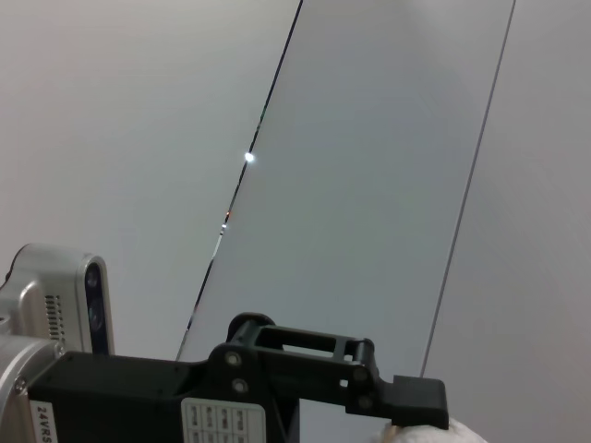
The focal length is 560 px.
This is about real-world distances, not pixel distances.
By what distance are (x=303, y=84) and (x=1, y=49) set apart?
413 millimetres

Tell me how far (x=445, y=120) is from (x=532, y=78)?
0.10 meters

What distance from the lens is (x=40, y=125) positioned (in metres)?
0.69

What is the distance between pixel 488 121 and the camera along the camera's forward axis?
63.4 cm

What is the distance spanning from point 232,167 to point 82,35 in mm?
277

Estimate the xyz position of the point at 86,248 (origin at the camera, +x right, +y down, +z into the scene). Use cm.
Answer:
(-28.1, 3.4, 73.3)

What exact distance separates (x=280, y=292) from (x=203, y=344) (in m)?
0.15

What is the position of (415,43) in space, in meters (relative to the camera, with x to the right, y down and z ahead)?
(0.149, -0.236, 0.741)

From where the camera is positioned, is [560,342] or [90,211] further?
[90,211]

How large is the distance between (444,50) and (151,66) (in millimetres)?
395

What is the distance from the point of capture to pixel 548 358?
50.4cm

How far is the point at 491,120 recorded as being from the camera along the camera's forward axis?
0.63m

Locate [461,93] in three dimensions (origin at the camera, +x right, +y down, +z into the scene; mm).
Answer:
(187, -151, 659)

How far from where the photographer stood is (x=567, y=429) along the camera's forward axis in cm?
47.9

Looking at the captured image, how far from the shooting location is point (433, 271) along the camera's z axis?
1.938 feet

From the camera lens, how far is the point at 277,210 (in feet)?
2.62

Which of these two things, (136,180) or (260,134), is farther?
(260,134)

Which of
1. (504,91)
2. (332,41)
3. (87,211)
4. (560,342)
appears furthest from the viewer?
(332,41)

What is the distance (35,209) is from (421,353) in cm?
48.7

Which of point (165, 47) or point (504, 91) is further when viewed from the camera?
point (165, 47)

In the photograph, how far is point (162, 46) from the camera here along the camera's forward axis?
0.79 m

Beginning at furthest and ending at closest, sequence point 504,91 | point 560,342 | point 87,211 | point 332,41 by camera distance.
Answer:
point 332,41 > point 87,211 > point 504,91 > point 560,342

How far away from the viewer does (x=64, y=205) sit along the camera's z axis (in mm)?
713
